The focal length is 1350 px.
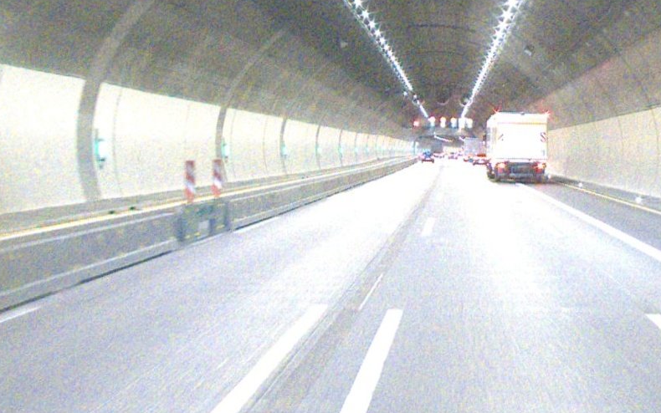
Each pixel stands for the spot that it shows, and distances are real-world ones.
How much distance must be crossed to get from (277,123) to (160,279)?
55979 mm

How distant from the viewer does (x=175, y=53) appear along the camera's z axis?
42.6 meters

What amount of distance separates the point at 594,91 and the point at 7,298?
50373 millimetres

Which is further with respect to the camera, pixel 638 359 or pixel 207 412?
pixel 638 359

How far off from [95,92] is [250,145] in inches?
1093

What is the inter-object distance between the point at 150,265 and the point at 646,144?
35.3m

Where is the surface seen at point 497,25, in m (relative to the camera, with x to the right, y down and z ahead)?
(8.38, -8.70, 67.34)

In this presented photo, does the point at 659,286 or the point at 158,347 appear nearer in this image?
the point at 158,347

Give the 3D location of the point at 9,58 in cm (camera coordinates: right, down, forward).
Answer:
(-663, -295, 2902)

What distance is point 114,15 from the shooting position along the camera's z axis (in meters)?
34.0

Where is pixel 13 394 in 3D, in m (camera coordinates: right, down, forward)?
(-1.99, 1.13, 8.92)

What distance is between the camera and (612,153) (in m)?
61.6

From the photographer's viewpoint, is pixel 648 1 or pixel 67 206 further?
pixel 648 1

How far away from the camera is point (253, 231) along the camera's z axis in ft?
85.1

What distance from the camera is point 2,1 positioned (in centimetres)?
2684

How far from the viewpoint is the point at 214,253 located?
799 inches

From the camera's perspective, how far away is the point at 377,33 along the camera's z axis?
71646 millimetres

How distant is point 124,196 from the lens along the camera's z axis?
128 feet

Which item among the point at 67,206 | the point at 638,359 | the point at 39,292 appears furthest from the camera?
the point at 67,206

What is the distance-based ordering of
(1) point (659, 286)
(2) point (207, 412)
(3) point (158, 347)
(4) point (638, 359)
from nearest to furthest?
(2) point (207, 412)
(4) point (638, 359)
(3) point (158, 347)
(1) point (659, 286)

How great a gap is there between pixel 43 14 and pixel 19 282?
16681 millimetres

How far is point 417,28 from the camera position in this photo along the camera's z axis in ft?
248

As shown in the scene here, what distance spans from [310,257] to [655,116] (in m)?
30.2
